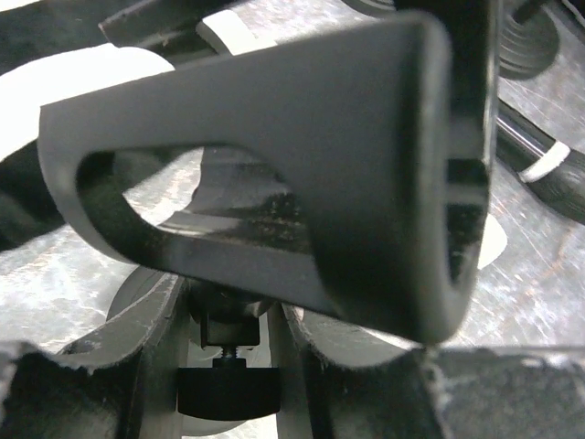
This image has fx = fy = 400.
the black microphone side-to-side offset from the fingertips	Right 26.1 cm.
jaw tips to the black microphone forward along the approach axis	13.9 cm.
